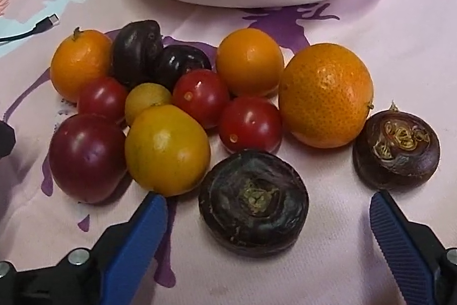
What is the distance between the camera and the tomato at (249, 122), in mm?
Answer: ~128mm
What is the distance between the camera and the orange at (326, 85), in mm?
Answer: ~122mm
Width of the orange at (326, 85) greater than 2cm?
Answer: Yep
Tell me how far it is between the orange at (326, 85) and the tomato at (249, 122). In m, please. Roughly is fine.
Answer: ~0.04m
